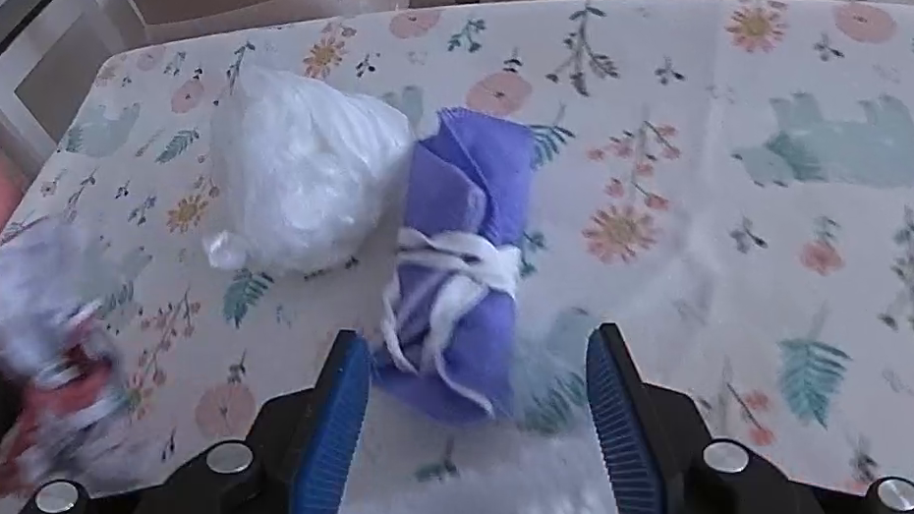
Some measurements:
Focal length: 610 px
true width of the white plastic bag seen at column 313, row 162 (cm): 5.6
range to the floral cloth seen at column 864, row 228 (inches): 5.8
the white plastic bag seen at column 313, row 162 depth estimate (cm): 16.6
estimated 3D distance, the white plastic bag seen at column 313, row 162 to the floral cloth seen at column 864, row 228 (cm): 15.8
